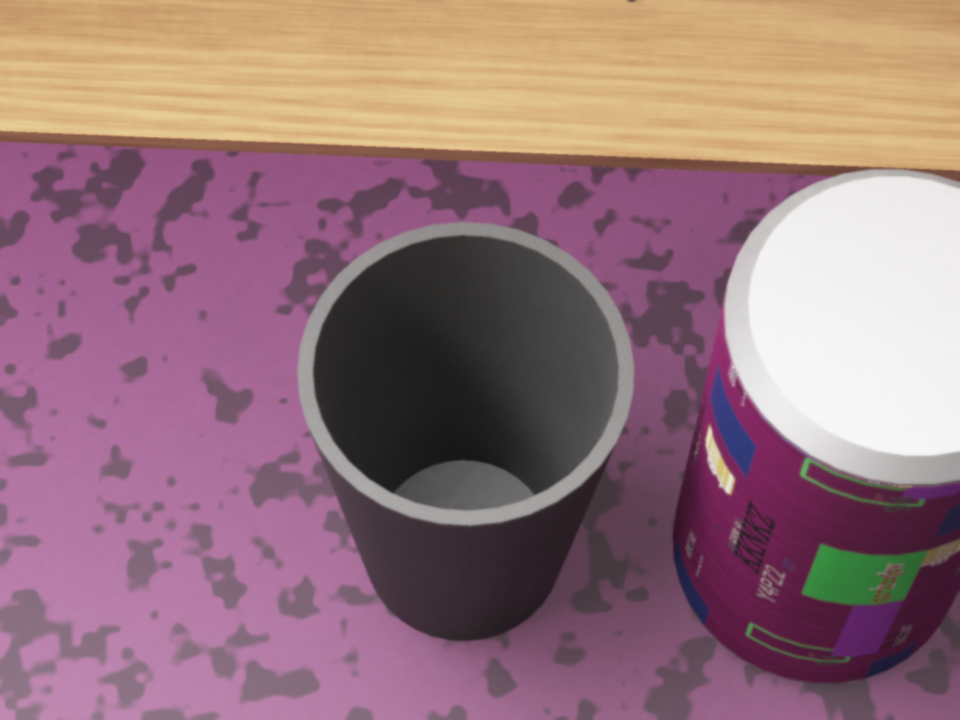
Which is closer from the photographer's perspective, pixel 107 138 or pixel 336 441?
pixel 336 441

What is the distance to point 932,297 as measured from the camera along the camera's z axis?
1.420 ft

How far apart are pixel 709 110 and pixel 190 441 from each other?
155 millimetres

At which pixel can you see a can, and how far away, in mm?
[831,434], 421 mm

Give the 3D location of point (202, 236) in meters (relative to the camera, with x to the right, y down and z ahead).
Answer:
(-0.068, -0.030, 0.576)

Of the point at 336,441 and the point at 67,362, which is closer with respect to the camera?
the point at 336,441

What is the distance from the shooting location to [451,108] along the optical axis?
0.587 metres

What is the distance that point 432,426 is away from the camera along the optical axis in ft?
1.740

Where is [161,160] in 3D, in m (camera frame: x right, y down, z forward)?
(-0.080, -0.050, 0.586)

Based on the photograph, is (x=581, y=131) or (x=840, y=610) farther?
(x=581, y=131)

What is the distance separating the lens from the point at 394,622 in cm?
53.3

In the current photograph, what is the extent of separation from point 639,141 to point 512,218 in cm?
3.7

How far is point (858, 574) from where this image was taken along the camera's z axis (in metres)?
0.461

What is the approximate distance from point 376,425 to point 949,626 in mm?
140

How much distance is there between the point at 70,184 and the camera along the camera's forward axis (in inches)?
22.92

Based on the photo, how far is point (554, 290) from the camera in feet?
1.558

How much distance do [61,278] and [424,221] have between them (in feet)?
0.295

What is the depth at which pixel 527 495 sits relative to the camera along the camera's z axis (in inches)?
21.35
